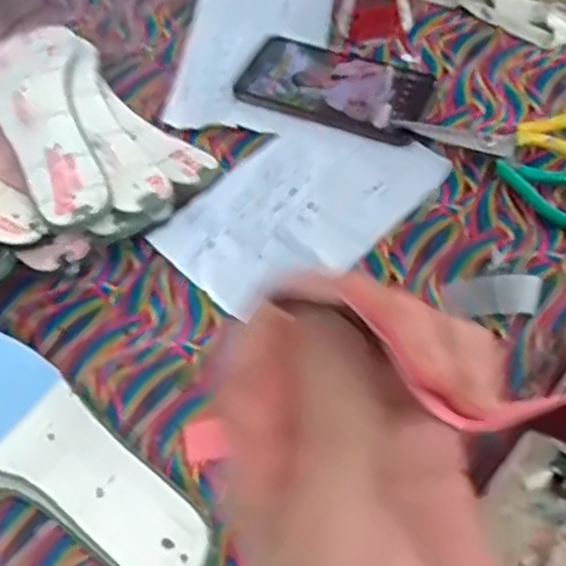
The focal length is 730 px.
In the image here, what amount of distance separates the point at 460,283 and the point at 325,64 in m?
0.241

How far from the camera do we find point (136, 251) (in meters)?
0.540

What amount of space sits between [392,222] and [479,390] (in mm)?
363

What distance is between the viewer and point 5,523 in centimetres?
44.2

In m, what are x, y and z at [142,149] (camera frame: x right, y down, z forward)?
(-0.107, -0.102, 0.558)

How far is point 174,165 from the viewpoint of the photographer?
1.836ft

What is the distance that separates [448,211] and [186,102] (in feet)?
0.805

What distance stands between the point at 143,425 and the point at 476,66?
399mm

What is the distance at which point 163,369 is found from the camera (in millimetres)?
487

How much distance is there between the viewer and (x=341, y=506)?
172 mm

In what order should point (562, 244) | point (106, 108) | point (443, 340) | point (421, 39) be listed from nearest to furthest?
point (443, 340)
point (562, 244)
point (106, 108)
point (421, 39)

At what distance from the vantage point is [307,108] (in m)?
0.592

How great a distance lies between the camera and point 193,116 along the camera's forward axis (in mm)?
608

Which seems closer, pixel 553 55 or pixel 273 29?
pixel 553 55

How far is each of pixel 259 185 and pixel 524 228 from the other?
0.661ft

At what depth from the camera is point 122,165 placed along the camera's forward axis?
0.534 metres

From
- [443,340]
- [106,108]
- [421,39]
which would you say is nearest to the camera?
[443,340]

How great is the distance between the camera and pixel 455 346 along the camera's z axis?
184mm

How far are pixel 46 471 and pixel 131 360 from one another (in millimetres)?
89

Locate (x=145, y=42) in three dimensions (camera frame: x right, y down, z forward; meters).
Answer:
(-0.127, -0.223, 0.674)

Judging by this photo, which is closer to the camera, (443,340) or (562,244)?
(443,340)

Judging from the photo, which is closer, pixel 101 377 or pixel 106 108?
pixel 101 377

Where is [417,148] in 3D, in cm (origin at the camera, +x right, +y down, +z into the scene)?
(10.7, -10.7, 56.8)
